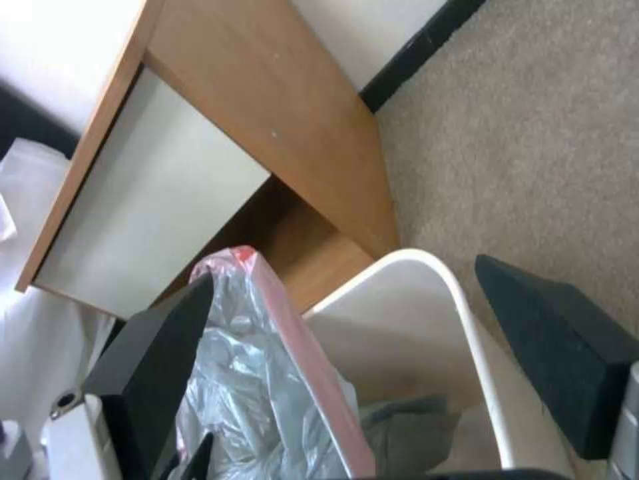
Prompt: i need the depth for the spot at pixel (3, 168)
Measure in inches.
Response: 22.7 inches.

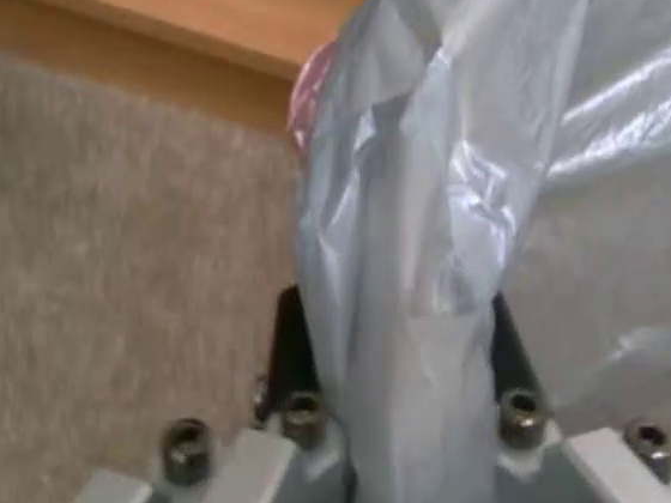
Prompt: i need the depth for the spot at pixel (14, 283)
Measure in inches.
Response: 13.6 inches.

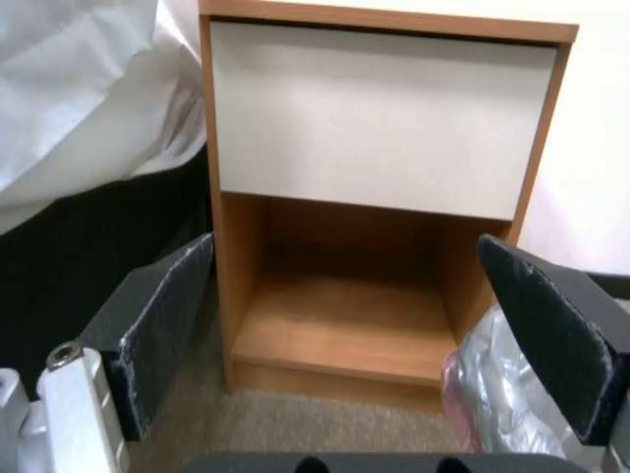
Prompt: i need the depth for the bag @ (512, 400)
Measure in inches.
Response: 8.2 inches.

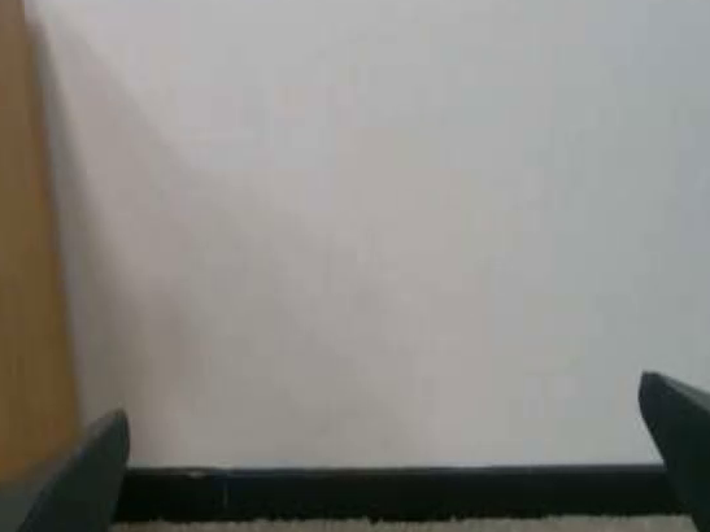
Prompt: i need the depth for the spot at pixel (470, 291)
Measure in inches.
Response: 26.4 inches.

